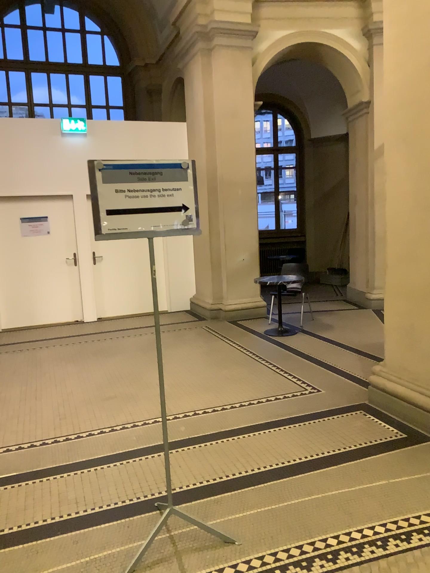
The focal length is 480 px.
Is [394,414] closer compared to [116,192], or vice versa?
[116,192]

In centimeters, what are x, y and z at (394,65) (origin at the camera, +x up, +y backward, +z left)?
(145, -321, -121)

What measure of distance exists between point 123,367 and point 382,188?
3.01m

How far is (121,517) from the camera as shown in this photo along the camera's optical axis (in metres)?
2.39

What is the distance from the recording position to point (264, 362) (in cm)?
488

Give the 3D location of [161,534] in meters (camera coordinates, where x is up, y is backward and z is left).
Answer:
(-1.19, -2.22, 0.25)

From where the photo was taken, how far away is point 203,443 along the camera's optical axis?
3.14 m

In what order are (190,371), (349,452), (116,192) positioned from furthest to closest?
(190,371), (349,452), (116,192)

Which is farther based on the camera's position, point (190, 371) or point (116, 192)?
point (190, 371)

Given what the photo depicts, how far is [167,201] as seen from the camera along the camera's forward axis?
2.07m

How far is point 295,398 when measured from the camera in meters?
3.86

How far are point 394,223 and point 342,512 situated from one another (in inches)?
78.7

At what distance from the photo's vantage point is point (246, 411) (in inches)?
144

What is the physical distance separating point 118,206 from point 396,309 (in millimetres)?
2339

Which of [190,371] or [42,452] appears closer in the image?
[42,452]

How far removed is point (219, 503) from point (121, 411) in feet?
4.90

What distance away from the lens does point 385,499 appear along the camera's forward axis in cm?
243

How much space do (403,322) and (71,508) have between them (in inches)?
96.8

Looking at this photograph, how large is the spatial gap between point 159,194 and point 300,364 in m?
3.10

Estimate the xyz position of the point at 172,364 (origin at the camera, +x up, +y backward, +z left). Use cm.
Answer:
(-88, -494, 43)

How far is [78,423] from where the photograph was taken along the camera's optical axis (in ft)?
11.6

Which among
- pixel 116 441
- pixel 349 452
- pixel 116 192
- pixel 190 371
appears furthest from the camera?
pixel 190 371

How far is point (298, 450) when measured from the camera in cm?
299
